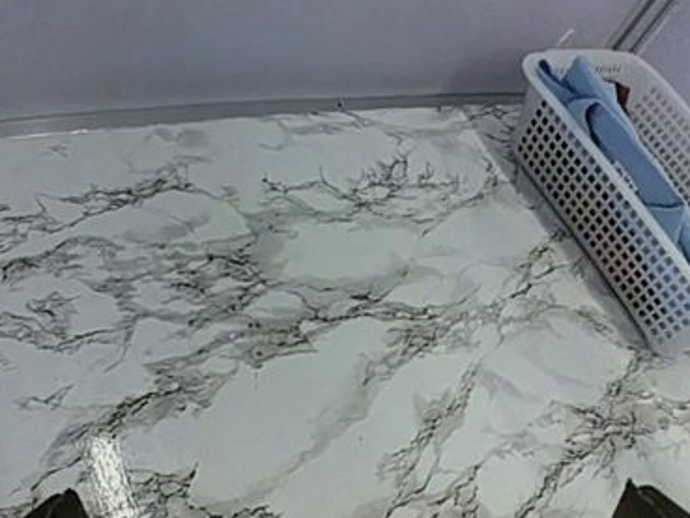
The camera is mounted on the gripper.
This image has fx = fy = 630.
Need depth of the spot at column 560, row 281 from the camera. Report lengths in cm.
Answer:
Estimated at 56.6cm.
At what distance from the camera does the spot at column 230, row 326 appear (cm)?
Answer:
42.2cm.
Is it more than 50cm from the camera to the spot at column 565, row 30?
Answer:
Yes.
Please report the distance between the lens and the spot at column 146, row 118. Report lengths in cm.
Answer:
The depth is 49.7cm.
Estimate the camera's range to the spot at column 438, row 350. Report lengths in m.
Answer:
0.474m from the camera.
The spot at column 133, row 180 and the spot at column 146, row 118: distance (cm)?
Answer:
I'd say 6.8cm.
